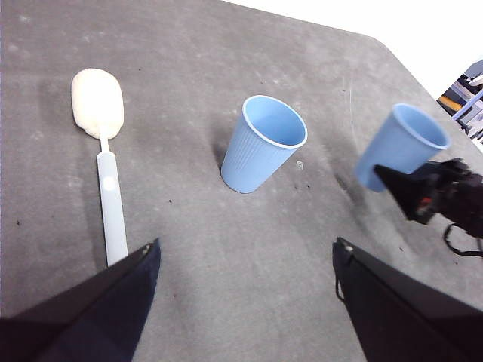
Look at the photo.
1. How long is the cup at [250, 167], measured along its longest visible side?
My estimate is 12.0 cm.
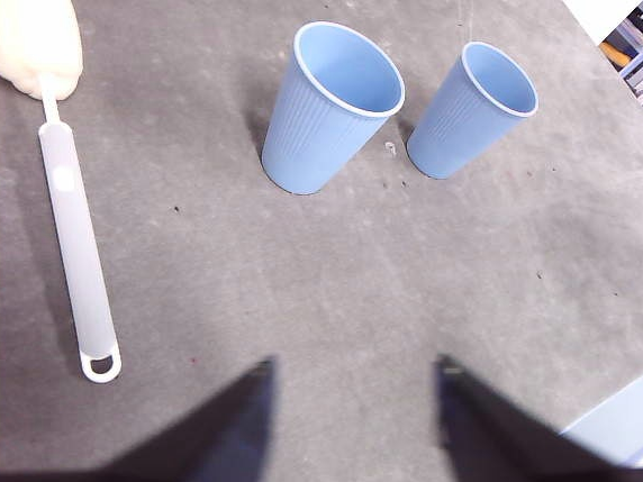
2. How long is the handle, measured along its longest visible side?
My estimate is 16.3 cm.
